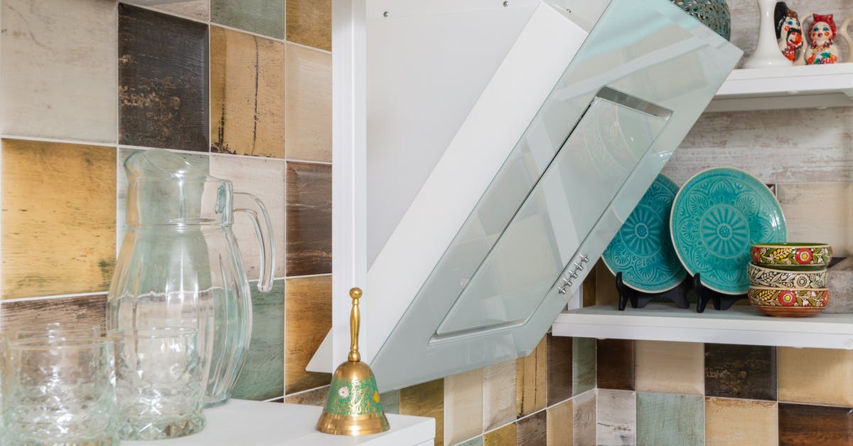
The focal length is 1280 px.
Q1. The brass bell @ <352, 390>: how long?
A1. The longest visible dimension of the brass bell @ <352, 390> is 0.14m.

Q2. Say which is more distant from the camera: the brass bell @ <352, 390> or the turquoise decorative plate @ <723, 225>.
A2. In this photo, of the brass bell @ <352, 390> and the turquoise decorative plate @ <723, 225>, the more distant one is the turquoise decorative plate.

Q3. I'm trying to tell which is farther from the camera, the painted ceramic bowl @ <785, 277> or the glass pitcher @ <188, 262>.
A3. Seen from the camera, of the painted ceramic bowl @ <785, 277> and the glass pitcher @ <188, 262> the further one is the painted ceramic bowl.

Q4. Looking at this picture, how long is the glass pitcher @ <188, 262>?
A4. The estimate for the length of the glass pitcher @ <188, 262> is 0.24m.

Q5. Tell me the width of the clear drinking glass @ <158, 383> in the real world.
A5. Side to side, the width of the clear drinking glass @ <158, 383> is about 0.07m.

